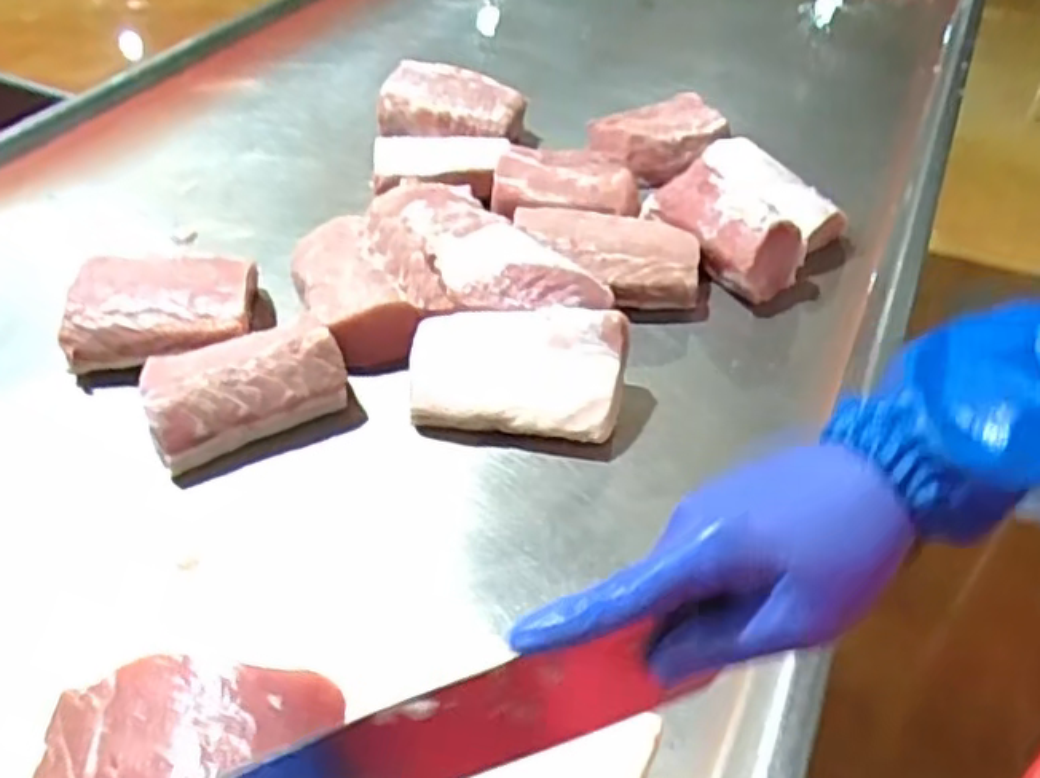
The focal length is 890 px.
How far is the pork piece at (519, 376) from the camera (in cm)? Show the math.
Edges: (408, 358), (622, 378)
True span ~ 18.9 cm
Apparent span = sqrt((622 - 408)**2 + (378 - 358)**2) = 215 px
Distance from the camera = focal length * true span / apparent span = 890 * 18.9 / 215 = 78.2 cm
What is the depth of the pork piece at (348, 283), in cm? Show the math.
Edges: (314, 228), (400, 365)
True span ~ 15.9 cm
Apparent span = sqrt((400 - 314)**2 + (365 - 228)**2) = 162 px
Distance from the camera = focal length * true span / apparent span = 890 * 15.9 / 162 = 87.4 cm
